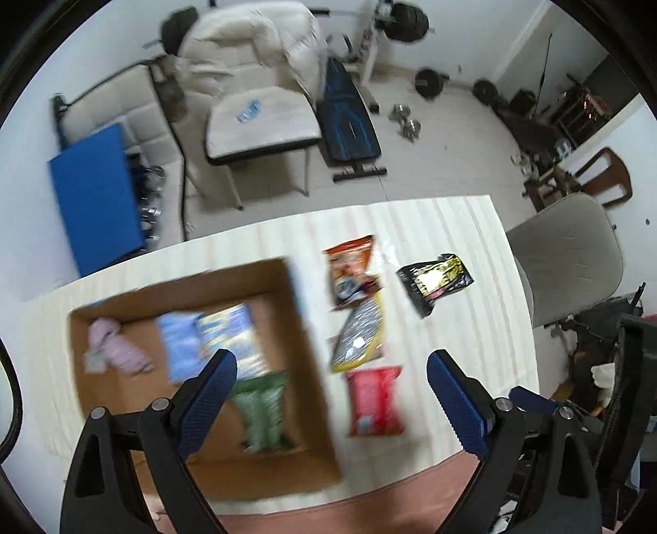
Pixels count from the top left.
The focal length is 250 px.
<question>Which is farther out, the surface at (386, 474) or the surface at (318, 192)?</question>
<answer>the surface at (318, 192)</answer>
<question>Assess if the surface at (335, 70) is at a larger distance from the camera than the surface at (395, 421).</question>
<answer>yep</answer>
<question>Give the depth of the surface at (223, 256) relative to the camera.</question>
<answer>351 millimetres</answer>
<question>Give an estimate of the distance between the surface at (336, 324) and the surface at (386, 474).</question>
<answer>263 millimetres</answer>
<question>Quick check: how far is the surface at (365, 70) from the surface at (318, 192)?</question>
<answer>1077 millimetres</answer>
